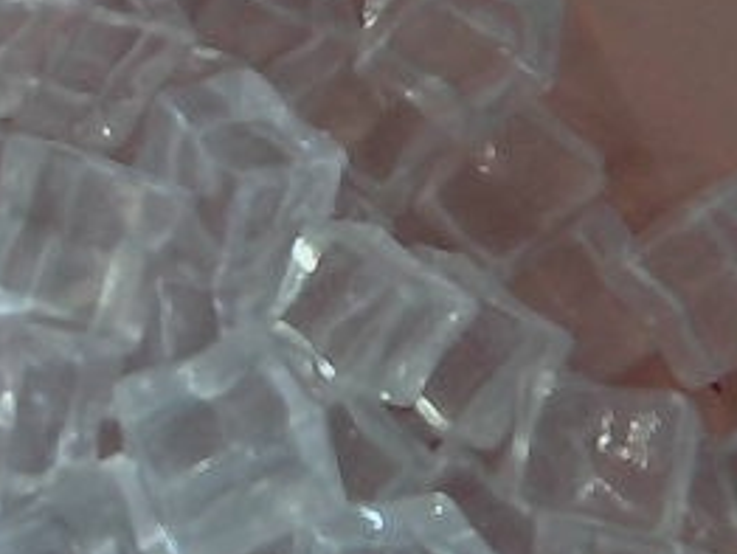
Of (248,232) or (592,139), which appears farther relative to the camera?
(592,139)

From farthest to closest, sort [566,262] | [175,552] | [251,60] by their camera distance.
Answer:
[566,262], [251,60], [175,552]

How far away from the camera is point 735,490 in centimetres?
19.9

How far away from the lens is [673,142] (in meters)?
0.214

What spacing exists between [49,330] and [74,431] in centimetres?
1.4

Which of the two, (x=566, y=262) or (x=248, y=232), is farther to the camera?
(x=566, y=262)

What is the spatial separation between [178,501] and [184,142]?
0.050 m

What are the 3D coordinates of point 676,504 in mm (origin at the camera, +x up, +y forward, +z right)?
(-33, 200, 45)

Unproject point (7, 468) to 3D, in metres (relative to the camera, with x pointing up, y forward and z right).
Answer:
(-0.026, 0.170, -0.048)

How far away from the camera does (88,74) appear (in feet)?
0.589

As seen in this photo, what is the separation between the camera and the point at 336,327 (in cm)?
19.1

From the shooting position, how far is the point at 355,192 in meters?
0.205

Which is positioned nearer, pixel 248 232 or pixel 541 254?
pixel 248 232

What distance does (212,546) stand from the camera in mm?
173

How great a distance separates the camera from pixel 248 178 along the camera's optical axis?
0.594 ft

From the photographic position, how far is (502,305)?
20.3cm

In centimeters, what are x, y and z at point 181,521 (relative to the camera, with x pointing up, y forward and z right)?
(-3.2, 17.2, -2.5)

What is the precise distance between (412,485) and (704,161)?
7.0 cm

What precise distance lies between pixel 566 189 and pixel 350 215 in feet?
0.117

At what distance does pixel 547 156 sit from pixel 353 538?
2.69 inches

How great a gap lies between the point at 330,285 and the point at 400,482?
31 mm

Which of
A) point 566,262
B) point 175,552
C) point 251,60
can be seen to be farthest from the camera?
point 566,262

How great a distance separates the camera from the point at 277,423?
0.179 meters
